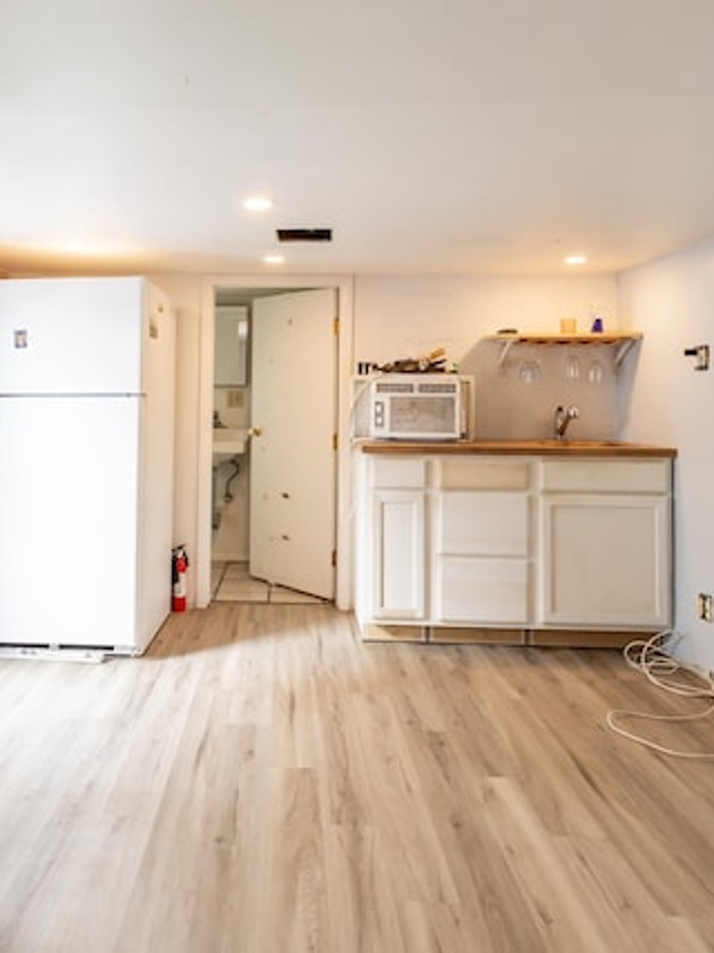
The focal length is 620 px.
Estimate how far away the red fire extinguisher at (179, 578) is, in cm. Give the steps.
Opposite edges: (180, 545), (179, 612)
Physical size ≈ 38.7 cm
Size in pixels = √((180 - 179)² + (612 - 545)²) = 67 px
Distance from the camera = focal length × physical size / size in pixels = 620 × 38.7 / 67 = 358.1 cm
